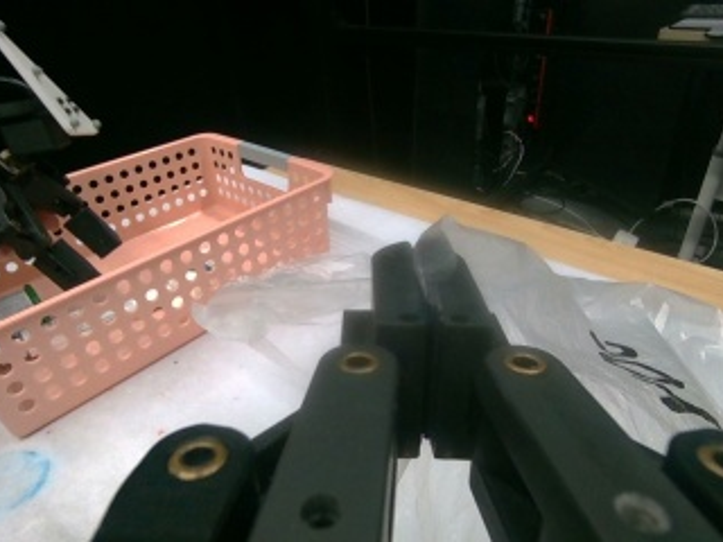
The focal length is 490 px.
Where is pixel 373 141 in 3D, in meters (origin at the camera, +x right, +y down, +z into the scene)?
(0.041, -0.414, 1.563)

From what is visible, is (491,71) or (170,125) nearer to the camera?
(170,125)

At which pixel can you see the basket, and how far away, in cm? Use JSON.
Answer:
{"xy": [123, 328], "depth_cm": 32.0}

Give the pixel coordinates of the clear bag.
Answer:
(631, 337)

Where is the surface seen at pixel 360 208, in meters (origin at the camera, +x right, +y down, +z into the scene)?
(-0.001, -0.068, 0.539)

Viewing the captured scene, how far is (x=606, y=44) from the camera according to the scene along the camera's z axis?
2.989 feet

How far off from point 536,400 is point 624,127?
1911mm

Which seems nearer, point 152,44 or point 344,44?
point 152,44

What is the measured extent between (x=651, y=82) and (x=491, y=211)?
137.7 centimetres

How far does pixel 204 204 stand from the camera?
557mm

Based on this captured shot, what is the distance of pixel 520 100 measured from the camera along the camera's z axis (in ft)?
6.329

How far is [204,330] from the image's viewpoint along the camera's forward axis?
0.372 metres

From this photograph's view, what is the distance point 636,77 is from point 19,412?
1849 millimetres

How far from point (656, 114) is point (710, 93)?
18.3 centimetres

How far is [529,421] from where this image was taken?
2.36 inches

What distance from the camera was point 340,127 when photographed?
154.3 cm

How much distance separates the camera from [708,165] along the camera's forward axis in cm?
145.0

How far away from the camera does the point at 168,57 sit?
4.003 feet
